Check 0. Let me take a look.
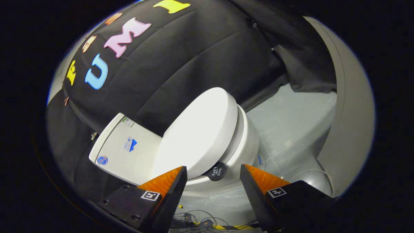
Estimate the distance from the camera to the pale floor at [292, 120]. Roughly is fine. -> The depth is 578 millimetres.
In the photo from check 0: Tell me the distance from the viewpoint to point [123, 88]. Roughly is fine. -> About 646 millimetres.
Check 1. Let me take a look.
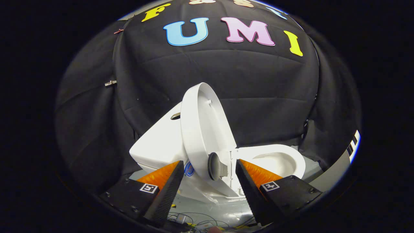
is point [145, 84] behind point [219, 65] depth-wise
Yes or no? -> Yes.
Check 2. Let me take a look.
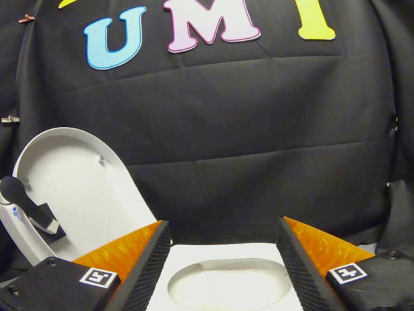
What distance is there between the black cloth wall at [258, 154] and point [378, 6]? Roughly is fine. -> Looks like 990 millimetres.
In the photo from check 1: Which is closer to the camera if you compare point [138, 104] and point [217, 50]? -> It's point [217, 50].
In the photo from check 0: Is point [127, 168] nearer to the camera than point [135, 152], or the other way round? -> Point [127, 168] is the nearer one.
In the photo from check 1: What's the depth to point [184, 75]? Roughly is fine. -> Roughly 630 millimetres.
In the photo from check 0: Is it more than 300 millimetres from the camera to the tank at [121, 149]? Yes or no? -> Yes.
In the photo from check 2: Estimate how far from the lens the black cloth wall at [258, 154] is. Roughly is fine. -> Close to 780 millimetres.
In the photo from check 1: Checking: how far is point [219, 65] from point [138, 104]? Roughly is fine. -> Close to 777 millimetres.
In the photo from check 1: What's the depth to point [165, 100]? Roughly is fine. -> 742 millimetres.
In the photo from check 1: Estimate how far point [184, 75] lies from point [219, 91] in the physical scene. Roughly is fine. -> They're about 272 millimetres apart.
